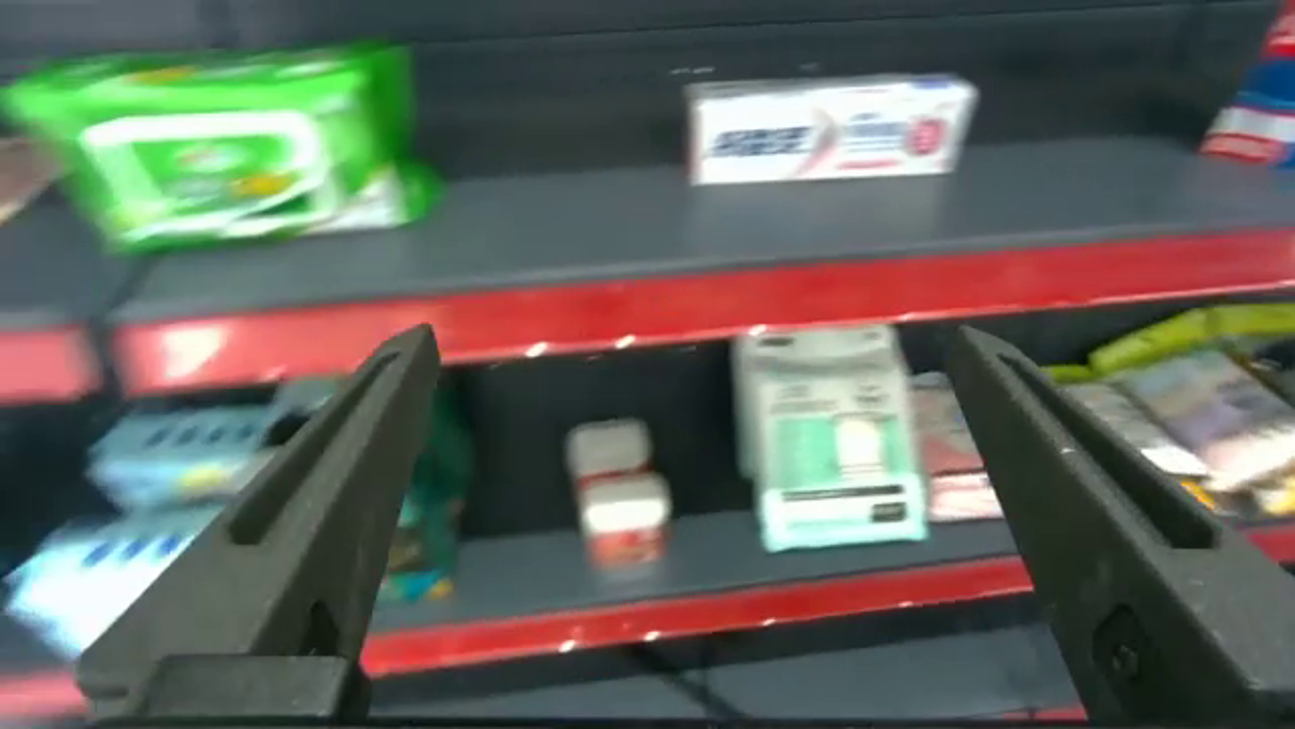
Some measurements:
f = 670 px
Hey, how wide's the pale green pack near (217, 144)? Answer: 4.5 inches.
Length of the white toothpaste box near (875, 124)? Answer: 7.5 inches.
What's the grasp width for the white toothpaste box near (875, 124)? Answer: 2.6 inches.
distance the white toothpaste box near (875, 124) and the pale green pack near (217, 144) Answer: 16.7 inches.
